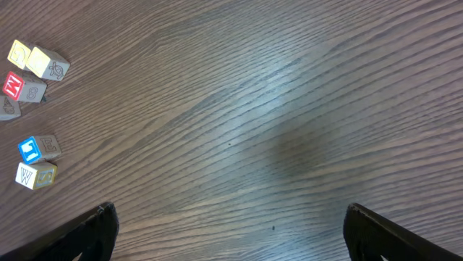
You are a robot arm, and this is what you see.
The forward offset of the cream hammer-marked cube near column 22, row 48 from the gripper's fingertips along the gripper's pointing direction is 243 mm.
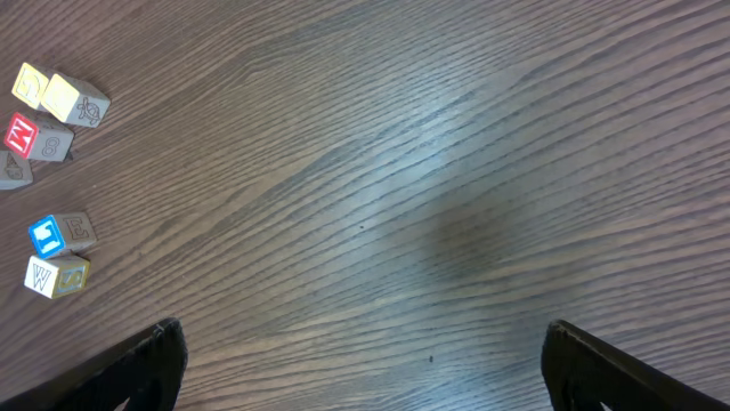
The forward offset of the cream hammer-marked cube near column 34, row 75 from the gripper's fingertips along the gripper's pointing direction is 243 mm.
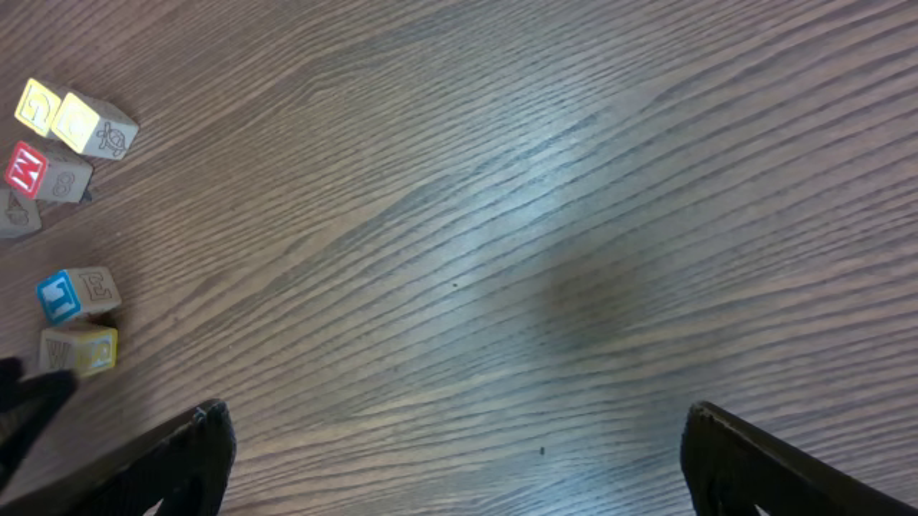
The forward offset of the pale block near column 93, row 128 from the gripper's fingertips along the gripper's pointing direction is 232 mm.
